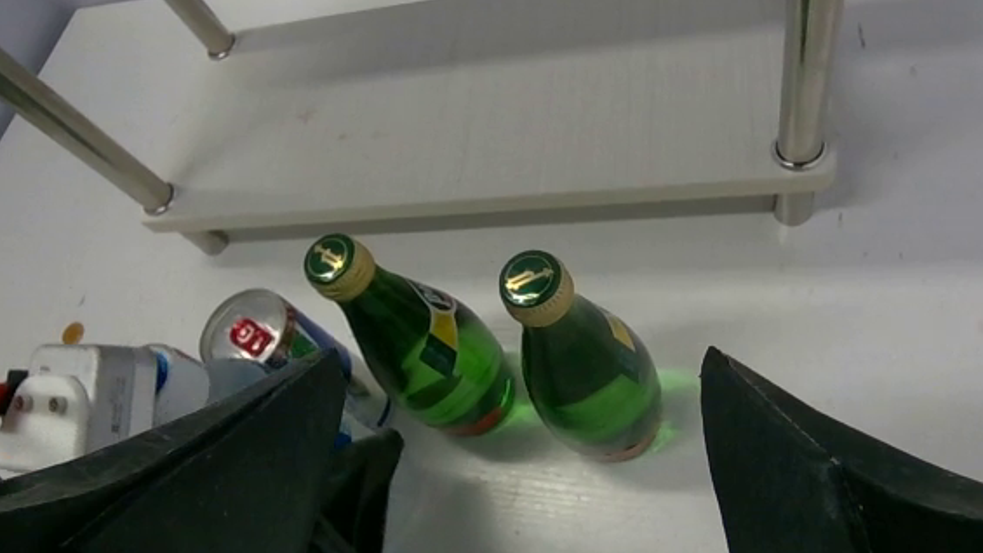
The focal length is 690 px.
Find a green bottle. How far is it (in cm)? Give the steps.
Position in the image: (437, 362)
Edge pixels: (369, 367), (446, 296)
Size in pixels = sqrt((446 - 369)**2 + (367 - 296)**2) = 105 px
True size ~ 5.2 cm
Distance = focal length * true size / size in pixels = 690 * 5.2 / 105 = 34.2 cm
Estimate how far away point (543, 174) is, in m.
0.439
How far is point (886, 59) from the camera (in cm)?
49.0
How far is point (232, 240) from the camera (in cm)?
57.3
